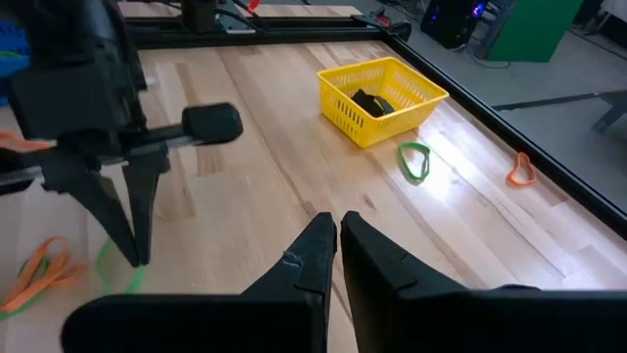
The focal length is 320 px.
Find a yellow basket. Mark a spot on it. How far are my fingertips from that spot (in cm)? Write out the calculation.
Where the fingertips would meet: at (344, 229), depth ≈ 10.9 cm
Yellow basket: at (386, 78), depth ≈ 49.3 cm
Ahead = object depth - fingertip depth = 49.3 - 10.9 = 38.4 cm
Right of the fingertips ≈ 10.3 cm
Down from the fingertips ≈ -16.6 cm
Distance = √(ahead² + right² + down²) = √(38.4² + 10.3² + (-16.6)²) = 43.1 cm
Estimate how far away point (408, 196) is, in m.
0.363
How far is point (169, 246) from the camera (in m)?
0.271
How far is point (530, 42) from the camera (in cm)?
295.9
